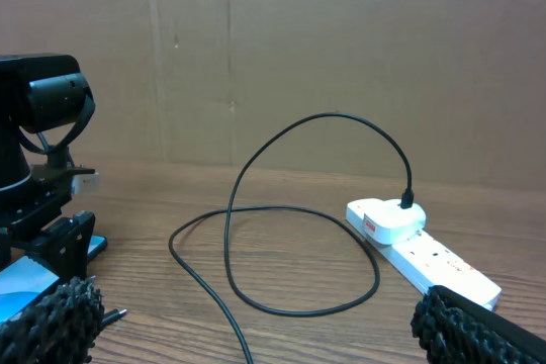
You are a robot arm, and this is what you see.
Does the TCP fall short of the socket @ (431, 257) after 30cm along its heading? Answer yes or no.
No
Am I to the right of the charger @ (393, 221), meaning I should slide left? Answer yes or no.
No
